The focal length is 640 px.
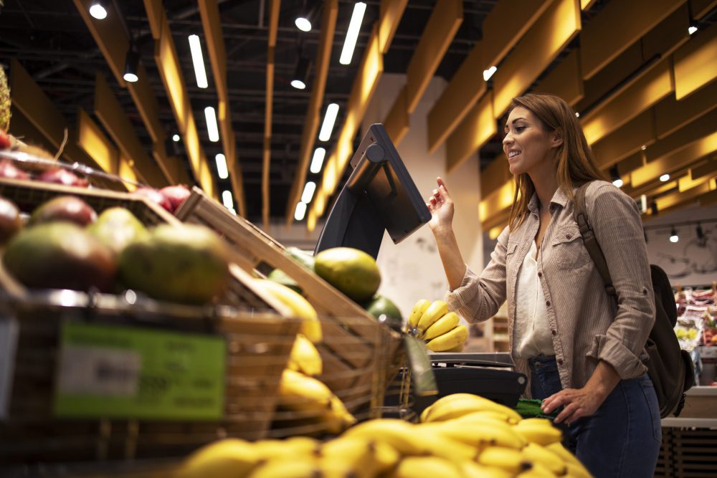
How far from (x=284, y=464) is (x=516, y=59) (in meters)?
5.68

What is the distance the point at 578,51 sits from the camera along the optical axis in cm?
575

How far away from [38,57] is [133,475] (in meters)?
8.58

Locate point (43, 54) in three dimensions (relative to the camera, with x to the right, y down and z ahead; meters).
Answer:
(-3.90, -2.28, 7.88)

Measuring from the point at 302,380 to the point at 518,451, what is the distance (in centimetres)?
37

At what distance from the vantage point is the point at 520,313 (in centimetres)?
209

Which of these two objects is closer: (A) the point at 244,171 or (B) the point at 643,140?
(B) the point at 643,140

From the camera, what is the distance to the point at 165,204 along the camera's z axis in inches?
51.7

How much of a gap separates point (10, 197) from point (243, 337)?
0.58 metres

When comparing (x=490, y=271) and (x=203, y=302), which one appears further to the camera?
(x=490, y=271)

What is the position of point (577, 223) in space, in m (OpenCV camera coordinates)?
(0.67, -0.05, 1.95)

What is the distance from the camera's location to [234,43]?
309 inches

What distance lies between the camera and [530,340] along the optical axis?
200cm

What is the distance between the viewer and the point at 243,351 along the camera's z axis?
2.40 feet

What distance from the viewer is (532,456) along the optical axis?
1025mm

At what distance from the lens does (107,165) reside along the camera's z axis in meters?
7.99

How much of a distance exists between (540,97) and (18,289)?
1950 millimetres

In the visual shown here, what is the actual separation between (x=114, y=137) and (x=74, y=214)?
7.12 meters

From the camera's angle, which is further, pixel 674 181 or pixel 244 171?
pixel 244 171

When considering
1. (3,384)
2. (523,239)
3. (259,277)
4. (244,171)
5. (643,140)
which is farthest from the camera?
(244,171)

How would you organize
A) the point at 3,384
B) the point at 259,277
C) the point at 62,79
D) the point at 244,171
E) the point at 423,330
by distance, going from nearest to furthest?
the point at 3,384 → the point at 259,277 → the point at 423,330 → the point at 62,79 → the point at 244,171

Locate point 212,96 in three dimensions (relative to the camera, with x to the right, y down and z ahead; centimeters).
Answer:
(-214, -210, 934)

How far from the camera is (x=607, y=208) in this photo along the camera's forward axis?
1882 millimetres
